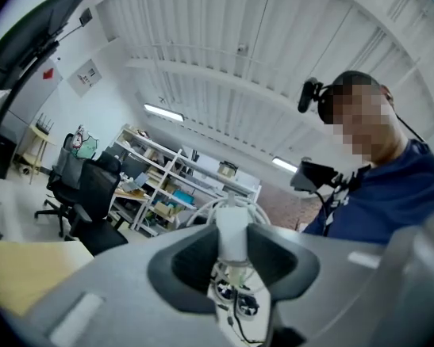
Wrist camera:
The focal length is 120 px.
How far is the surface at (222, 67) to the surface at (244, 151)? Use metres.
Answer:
1.9 metres
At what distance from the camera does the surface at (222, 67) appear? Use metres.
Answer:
1.4 metres
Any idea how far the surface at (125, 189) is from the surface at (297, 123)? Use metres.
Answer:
3.0 metres
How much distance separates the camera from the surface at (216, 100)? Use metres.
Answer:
2.0 metres
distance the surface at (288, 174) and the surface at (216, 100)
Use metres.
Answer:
2.7 metres
